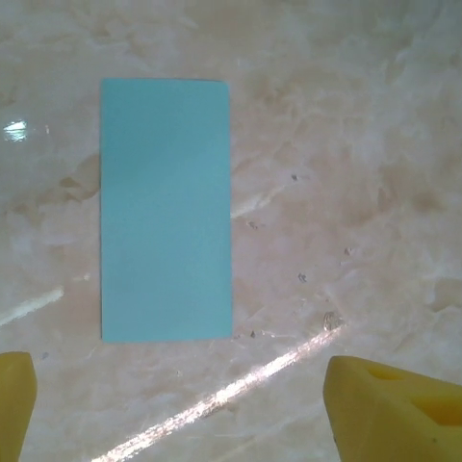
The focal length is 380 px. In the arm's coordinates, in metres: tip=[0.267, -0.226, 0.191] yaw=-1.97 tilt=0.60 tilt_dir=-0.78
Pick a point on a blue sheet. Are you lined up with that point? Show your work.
Blue sheet: at (166, 168)
Where the gripper would land if lowered straight down: (118, 306)
Error right in the picture: about 0.032 m
Error up in the picture: about 0.101 m
Picture right, in the arm's axes = (cos(yaw), sin(yaw)) = (cos(-1.97), sin(-1.97)) = (-0.389, -0.921)
Picture up, in the arm's axes = (-sin(yaw), cos(yaw)) = (0.921, -0.389)
Move = error right * picture right + error up * picture up = 0.032 * (-0.389, -0.921) + 0.101 * (0.921, -0.389) = (0.081, -0.069) m
New position = tip + move = (0.267, -0.226) + (0.081, -0.069) = (0.348, -0.295) m
Length of the move = sqrt(0.081^2 + (-0.069)^2) = 0.106 m
Lined up (within 0.02 m)? 0.106 >= 0.02, so no
